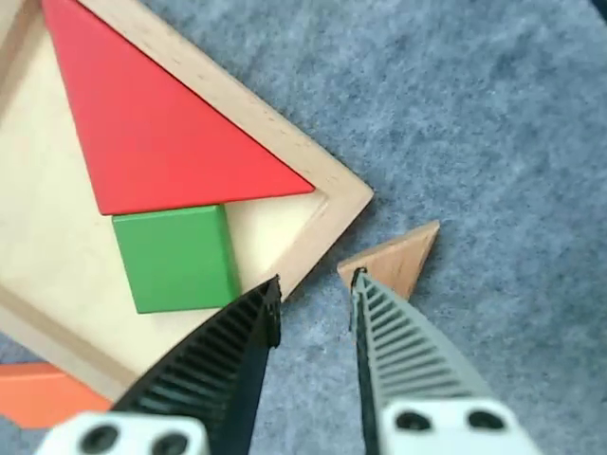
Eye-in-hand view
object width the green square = 36 mm.
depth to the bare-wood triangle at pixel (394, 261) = 133 mm.
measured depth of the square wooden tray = 130 mm.
